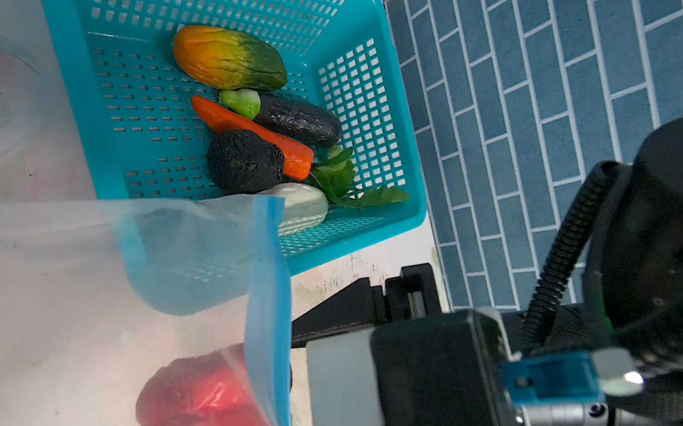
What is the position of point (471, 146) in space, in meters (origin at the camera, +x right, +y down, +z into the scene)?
(0.229, -0.107, 0.697)

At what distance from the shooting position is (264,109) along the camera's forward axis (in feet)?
1.209

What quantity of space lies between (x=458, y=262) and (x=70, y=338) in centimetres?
66.9

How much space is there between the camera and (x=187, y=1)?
1.041 ft

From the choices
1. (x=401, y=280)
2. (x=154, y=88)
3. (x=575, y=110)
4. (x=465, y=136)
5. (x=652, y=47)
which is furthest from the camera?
(x=465, y=136)

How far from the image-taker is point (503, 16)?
0.642m

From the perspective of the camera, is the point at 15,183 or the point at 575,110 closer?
the point at 15,183

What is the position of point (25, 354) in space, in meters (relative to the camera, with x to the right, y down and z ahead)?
(-0.225, 0.093, 0.211)

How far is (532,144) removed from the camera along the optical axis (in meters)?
0.640

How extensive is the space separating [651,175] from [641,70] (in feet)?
1.847

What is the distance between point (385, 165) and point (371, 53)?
122 millimetres

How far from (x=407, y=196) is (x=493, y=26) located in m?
0.369

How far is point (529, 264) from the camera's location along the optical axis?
0.666 meters

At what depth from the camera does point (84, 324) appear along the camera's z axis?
0.242 m

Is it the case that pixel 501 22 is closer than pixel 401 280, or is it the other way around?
pixel 401 280

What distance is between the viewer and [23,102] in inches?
9.66

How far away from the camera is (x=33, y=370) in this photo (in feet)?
0.697

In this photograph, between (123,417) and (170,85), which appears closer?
(123,417)

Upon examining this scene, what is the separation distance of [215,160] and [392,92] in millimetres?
229

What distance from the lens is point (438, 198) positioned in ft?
2.450

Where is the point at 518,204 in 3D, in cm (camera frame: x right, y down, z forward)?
(30.0, -0.7, 66.3)

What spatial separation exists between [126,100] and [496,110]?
580mm

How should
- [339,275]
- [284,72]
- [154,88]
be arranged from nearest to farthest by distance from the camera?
[154,88]
[284,72]
[339,275]
